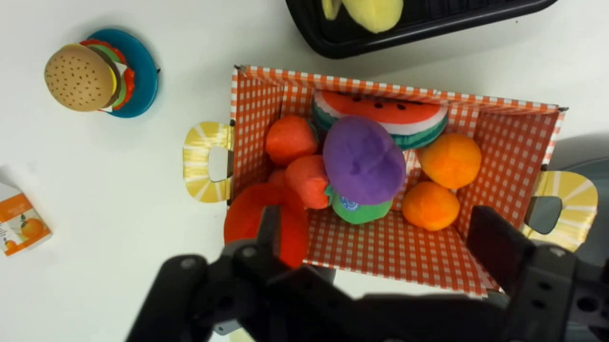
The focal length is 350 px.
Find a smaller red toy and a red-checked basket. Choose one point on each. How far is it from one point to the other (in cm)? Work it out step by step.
Smaller red toy: at (291, 140), depth: about 33.9 cm
Red-checked basket: at (404, 247), depth: about 36.2 cm
Offset in the image plane: about 15.9 cm
Depth offset = 36.2 - 33.9 = 2.3 cm
Straight-line distance = sqrt(offset in the image plane^2 + depth offset^2) = sqrt(15.9^2 + 2.3^2) = 16.1 cm
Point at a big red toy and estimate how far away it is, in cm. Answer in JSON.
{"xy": [240, 220], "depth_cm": 28.7}
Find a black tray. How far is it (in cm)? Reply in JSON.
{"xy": [427, 33], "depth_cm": 32.0}
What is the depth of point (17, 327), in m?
0.58
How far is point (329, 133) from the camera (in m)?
0.30
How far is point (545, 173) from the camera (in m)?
0.28
